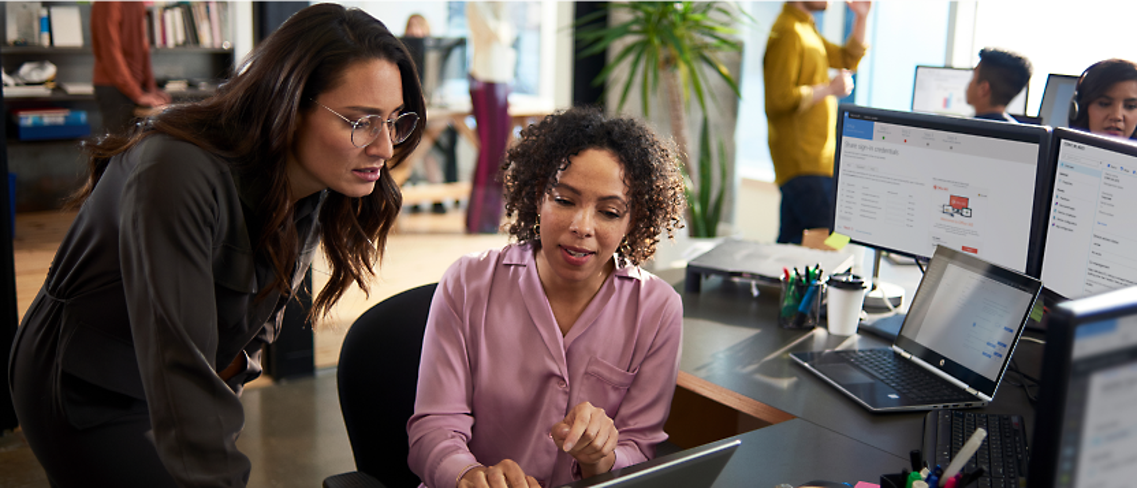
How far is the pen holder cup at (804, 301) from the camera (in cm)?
199.6
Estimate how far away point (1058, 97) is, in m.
2.932
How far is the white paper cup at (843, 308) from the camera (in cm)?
192.7
